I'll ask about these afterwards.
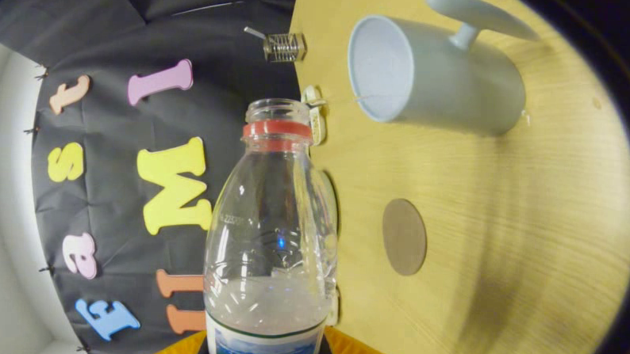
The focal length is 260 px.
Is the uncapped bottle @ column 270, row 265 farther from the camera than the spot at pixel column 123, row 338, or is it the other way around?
The spot at pixel column 123, row 338 is further away.
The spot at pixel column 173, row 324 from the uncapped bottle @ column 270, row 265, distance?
I get 105.3 centimeters.
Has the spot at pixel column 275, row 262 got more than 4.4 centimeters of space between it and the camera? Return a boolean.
true
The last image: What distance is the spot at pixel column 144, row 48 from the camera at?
Estimated at 70.9 centimeters.
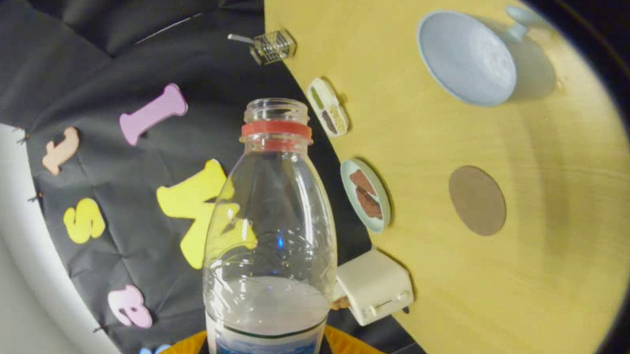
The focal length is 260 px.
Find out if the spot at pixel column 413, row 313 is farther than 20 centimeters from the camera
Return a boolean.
true
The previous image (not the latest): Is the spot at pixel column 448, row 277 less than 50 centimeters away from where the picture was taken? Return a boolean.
true
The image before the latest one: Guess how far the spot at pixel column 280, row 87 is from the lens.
It's about 79.2 centimeters away.
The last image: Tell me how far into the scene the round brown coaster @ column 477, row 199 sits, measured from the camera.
I'd say 25.6 centimeters.
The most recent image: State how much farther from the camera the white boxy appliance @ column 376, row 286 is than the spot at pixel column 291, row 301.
Around 40.0 centimeters, I think.
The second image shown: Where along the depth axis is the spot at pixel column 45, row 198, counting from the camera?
Looks like 69.9 centimeters.
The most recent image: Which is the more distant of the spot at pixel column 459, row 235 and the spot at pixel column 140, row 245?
It's the spot at pixel column 140, row 245.
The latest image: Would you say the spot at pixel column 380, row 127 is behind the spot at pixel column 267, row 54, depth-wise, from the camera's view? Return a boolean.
false
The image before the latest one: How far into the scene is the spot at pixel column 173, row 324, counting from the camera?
It's roughly 75.3 centimeters from the lens.
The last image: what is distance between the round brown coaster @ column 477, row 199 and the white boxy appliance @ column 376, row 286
~32.8 centimeters
